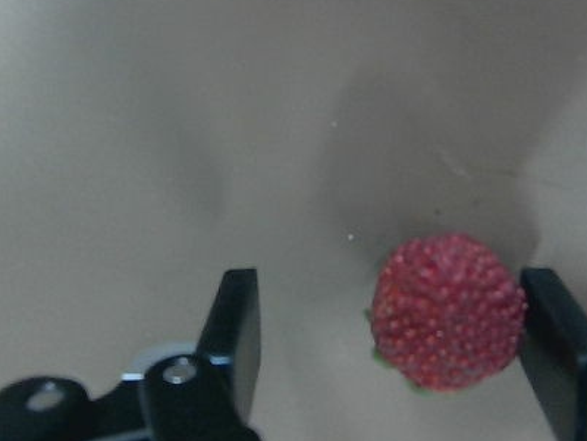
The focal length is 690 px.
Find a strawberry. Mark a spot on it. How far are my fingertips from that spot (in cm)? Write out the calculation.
Where the fingertips would meet: at (387, 307), depth ≈ 15.9 cm
Strawberry: at (449, 307), depth ≈ 13.0 cm
Ahead = object depth - fingertip depth = 13.0 - 15.9 = -2.9 cm
Right of the fingertips ≈ 1.0 cm
Down from the fingertips ≈ -0.7 cm
Distance = sqrt(ahead^2 + right^2 + down^2) = sqrt((-2.9)^2 + 1.0^2 + (-0.7)^2) = 3.1 cm
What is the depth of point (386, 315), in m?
0.14
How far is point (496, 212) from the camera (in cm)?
14.5
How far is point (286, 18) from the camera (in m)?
0.13
